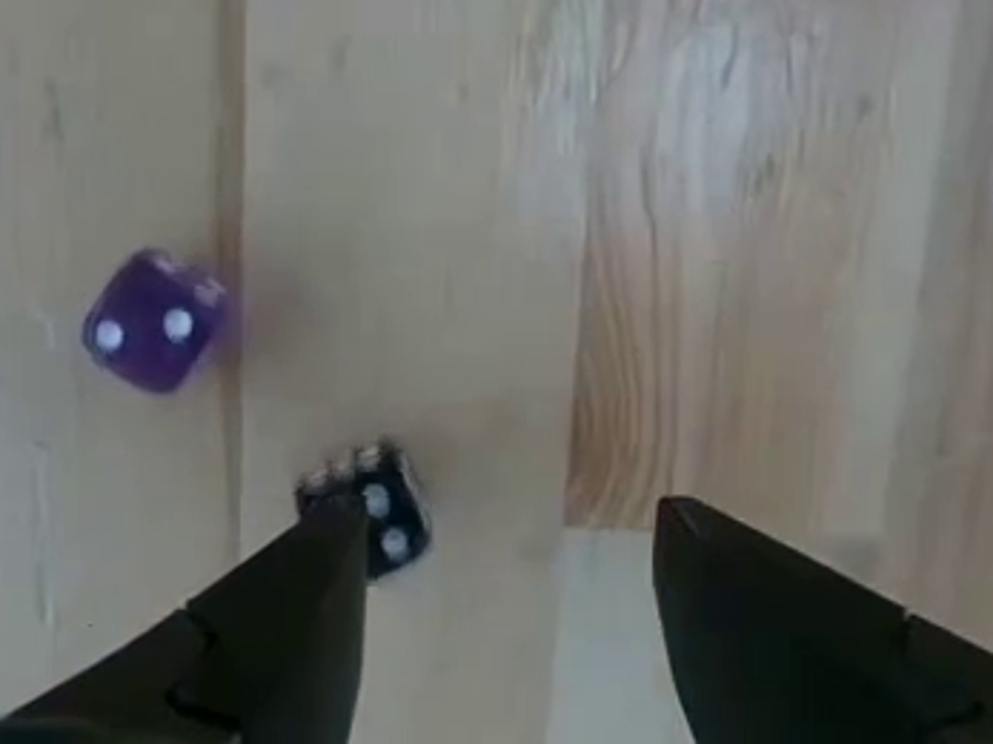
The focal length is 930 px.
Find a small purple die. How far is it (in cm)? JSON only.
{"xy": [158, 310], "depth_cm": 10.7}
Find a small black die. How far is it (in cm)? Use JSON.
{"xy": [370, 473], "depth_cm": 12.1}
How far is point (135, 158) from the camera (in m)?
0.117
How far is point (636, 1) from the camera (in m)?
0.113
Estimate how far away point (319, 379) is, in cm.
12.2
